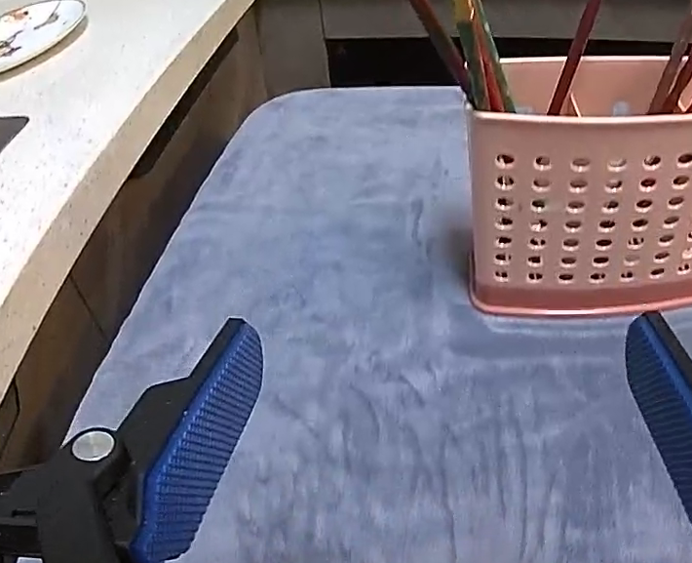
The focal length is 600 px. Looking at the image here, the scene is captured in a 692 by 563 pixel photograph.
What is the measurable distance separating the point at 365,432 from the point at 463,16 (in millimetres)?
221

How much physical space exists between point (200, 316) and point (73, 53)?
37.1cm

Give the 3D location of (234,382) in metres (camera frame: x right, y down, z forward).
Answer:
(-0.021, 0.019, 0.108)

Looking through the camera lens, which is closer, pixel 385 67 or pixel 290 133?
pixel 290 133

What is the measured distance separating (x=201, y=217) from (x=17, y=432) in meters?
0.23

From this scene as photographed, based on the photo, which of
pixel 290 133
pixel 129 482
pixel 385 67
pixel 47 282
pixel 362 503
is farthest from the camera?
pixel 385 67

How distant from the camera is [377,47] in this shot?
2.605 ft

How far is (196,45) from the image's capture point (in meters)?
0.57

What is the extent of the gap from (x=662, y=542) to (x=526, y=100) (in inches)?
9.99

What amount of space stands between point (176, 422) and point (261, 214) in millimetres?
387

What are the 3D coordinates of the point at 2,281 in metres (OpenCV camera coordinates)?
(-0.220, 0.011, 0.339)

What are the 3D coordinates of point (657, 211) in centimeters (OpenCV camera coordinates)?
(16.6, -3.3, 29.0)

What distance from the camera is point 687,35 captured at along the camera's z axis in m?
0.27

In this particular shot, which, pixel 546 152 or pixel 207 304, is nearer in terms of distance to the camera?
pixel 546 152

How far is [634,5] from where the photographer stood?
672 mm

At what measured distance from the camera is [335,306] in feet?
1.29

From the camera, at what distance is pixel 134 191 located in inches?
19.88

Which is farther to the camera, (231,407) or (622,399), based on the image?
(622,399)

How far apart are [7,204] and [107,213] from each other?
93 mm

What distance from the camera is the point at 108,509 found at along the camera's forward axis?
74mm

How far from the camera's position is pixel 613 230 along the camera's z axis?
305mm

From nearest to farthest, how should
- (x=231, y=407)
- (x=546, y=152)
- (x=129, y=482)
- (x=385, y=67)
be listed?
(x=129, y=482) < (x=231, y=407) < (x=546, y=152) < (x=385, y=67)

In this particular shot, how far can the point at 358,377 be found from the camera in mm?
353
